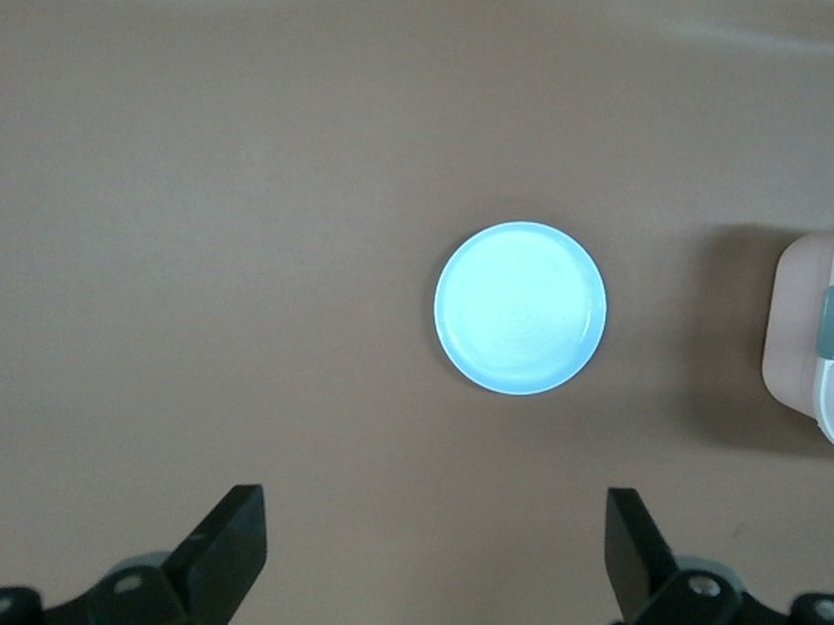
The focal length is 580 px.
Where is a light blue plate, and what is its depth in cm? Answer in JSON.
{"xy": [520, 293], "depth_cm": 63.7}
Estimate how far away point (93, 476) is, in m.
0.617
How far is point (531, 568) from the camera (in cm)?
65.6
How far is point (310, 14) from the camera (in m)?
0.613
